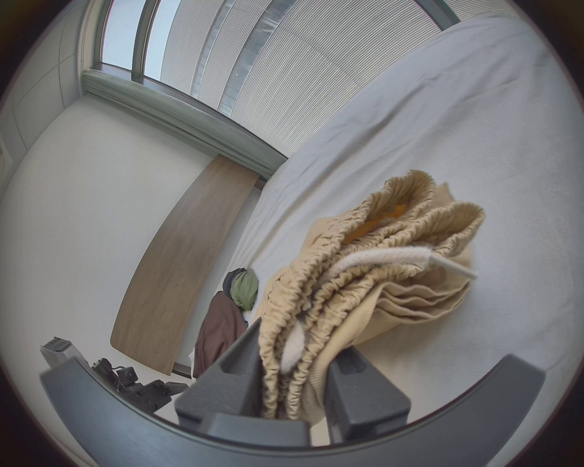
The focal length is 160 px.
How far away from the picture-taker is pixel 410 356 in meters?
0.09

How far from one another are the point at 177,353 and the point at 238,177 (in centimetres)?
122.1

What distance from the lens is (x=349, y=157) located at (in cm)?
31.9

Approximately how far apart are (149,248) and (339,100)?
1383 millimetres

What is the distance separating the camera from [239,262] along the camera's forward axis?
2.226 ft

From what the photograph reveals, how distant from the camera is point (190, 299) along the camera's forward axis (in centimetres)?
74.7

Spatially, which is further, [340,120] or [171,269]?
[171,269]

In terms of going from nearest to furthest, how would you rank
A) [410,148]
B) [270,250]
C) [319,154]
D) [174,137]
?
[410,148] → [270,250] → [319,154] → [174,137]

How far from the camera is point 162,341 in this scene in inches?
23.16

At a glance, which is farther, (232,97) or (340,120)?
(232,97)

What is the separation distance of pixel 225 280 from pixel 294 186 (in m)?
0.42

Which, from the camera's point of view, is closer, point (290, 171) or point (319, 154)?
point (319, 154)

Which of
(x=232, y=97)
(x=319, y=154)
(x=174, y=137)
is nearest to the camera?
(x=319, y=154)

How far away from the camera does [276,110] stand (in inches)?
33.69

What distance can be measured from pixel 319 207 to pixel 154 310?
969 mm

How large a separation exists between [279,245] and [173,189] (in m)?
1.01

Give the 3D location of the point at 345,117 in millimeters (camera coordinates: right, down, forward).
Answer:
(210, -455, 512)

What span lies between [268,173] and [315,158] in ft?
2.42

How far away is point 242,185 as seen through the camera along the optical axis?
1.14 m

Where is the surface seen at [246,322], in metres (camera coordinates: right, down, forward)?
(-0.115, 0.226, 0.363)

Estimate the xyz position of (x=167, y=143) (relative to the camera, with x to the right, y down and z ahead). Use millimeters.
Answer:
(-1013, -735, 973)

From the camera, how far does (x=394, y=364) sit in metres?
0.09

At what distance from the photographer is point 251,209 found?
1174 mm
